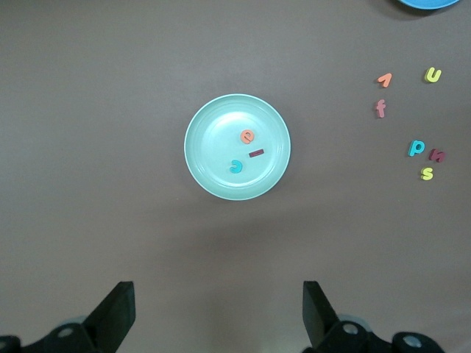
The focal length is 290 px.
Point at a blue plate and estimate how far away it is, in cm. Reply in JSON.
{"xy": [219, 145], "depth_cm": 54.7}
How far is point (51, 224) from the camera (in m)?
0.580
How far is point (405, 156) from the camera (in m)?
0.560
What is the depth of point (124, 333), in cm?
13.4
